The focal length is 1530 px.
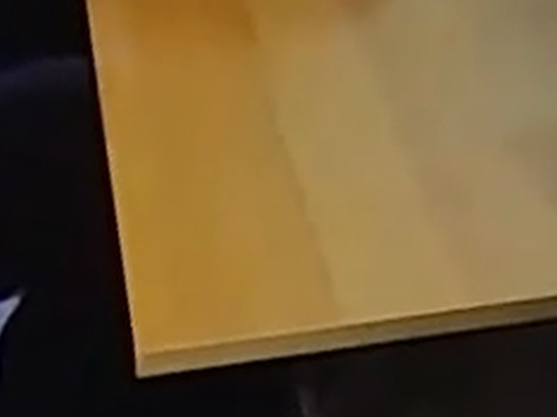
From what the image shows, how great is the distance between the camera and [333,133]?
75.5cm

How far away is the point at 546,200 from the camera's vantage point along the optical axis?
2.263 ft

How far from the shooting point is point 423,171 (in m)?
0.717

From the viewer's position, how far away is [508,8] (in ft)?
2.615

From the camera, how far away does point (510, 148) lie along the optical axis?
27.50 inches

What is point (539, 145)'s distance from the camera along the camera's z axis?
69.3cm
